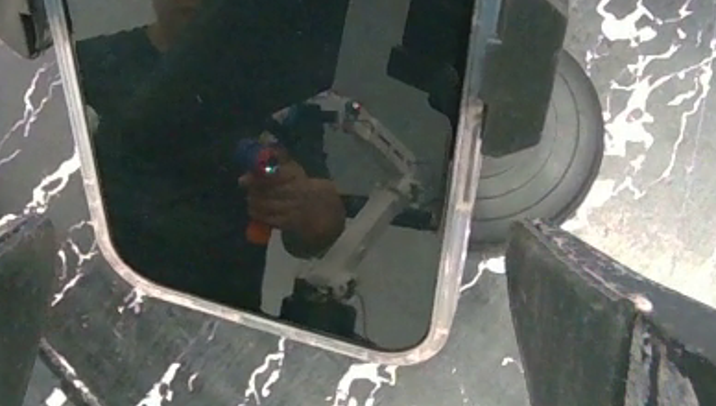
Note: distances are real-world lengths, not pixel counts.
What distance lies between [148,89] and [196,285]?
4.6 centimetres

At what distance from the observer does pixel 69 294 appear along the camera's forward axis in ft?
1.43

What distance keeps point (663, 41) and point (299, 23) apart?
0.31m

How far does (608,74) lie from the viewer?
38.9cm

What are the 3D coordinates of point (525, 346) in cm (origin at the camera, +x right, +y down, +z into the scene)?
(2.9, 2.5, 14.3)

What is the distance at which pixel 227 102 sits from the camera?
131mm

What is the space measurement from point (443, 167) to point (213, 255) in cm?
5.4

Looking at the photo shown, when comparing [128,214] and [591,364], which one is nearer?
[591,364]

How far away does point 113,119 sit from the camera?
0.466 ft

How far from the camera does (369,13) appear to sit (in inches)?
4.45

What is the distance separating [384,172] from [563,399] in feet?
0.14

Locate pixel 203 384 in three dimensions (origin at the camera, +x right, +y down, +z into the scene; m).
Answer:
(-0.078, 0.091, 0.409)

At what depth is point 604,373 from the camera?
10.4 centimetres

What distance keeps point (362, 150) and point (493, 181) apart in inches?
10.28

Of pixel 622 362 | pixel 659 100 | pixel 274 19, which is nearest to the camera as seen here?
pixel 622 362

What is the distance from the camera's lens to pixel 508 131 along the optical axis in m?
0.12

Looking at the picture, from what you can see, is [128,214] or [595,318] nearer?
[595,318]

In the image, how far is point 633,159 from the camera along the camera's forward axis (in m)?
0.38

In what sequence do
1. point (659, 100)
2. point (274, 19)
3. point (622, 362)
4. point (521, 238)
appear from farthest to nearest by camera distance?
point (659, 100), point (521, 238), point (274, 19), point (622, 362)

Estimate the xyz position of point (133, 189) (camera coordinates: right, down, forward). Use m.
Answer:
(-0.043, -0.003, 0.152)

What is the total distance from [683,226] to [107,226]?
28.6 cm

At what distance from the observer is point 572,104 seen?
0.38 meters
